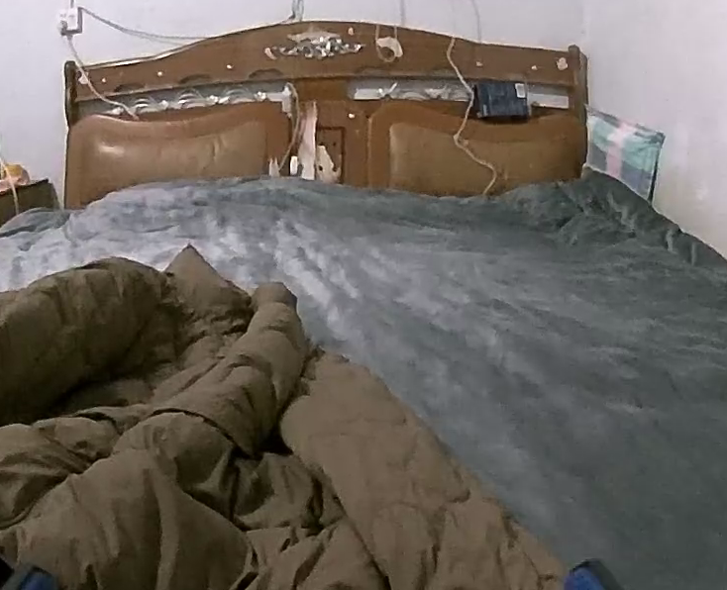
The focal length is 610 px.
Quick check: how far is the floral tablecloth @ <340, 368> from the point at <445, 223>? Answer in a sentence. No floral tablecloth in view, so I can't say.
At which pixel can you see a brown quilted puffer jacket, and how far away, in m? <148, 488>, 0.33 m
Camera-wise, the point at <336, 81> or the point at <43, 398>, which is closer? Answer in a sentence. It looks like the point at <43, 398> is nearer.
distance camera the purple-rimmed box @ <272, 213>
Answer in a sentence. I can't spot any purple-rimmed box.
